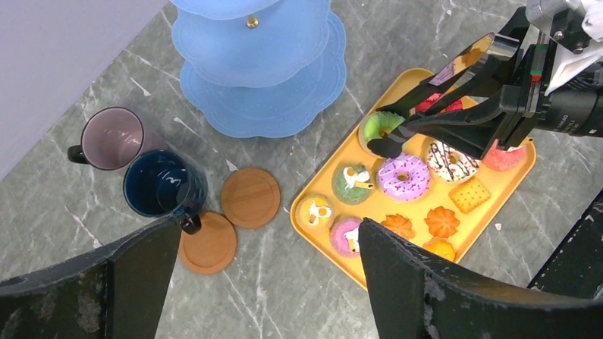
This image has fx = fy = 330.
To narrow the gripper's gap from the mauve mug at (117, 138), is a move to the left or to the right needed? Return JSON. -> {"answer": "left"}
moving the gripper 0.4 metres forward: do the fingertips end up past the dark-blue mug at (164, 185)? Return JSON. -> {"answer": true}
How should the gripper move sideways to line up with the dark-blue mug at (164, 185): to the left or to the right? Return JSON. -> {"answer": "left"}
